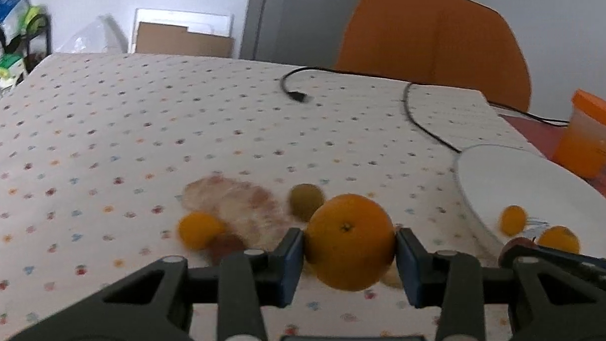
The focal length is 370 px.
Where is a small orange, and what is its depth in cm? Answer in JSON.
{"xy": [349, 242], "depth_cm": 13.3}
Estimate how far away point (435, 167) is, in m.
0.370
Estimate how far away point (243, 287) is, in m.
0.081
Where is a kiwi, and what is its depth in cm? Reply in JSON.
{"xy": [307, 199], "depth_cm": 25.7}
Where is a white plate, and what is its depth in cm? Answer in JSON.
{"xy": [495, 176], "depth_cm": 34.8}
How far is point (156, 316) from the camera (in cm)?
6.3
